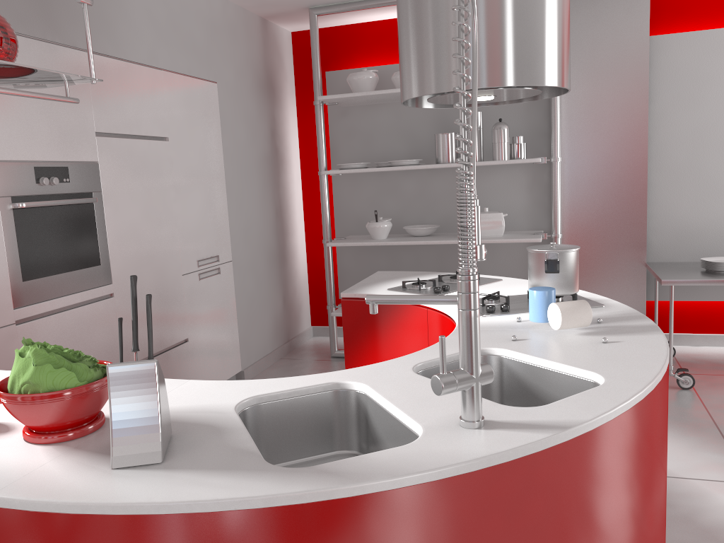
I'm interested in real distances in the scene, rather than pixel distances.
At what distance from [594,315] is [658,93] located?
2.82m

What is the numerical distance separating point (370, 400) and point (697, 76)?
3.80 meters

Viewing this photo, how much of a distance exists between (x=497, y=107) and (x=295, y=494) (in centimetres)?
401

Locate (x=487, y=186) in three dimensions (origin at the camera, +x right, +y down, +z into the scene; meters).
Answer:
(0.93, -0.63, 4.65)

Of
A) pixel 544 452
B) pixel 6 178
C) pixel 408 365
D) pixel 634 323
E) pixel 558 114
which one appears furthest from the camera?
pixel 558 114

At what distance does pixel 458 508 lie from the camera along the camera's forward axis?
3.55 ft

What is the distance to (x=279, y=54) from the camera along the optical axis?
5.00m

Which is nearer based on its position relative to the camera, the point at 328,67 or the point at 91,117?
the point at 91,117

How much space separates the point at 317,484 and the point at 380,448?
1.41 feet

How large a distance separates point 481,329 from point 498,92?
0.92 metres

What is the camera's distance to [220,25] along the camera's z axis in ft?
13.5

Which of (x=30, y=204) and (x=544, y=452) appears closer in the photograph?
(x=544, y=452)

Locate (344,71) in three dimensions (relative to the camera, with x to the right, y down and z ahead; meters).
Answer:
(-0.13, -1.54, 4.83)

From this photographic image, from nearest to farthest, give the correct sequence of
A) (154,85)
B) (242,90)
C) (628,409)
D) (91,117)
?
(628,409) < (91,117) < (154,85) < (242,90)

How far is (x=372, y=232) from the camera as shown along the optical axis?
4499 millimetres

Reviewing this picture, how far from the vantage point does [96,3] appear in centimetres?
301

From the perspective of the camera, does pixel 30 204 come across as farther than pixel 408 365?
Yes

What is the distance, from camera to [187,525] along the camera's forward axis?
1.00m

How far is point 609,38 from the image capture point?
4194 mm

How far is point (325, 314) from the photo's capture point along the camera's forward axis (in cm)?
553

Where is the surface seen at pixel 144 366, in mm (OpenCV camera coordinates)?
(-400, 175, 1153)

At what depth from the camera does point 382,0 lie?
4326 millimetres

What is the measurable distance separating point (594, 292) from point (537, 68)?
8.84 feet
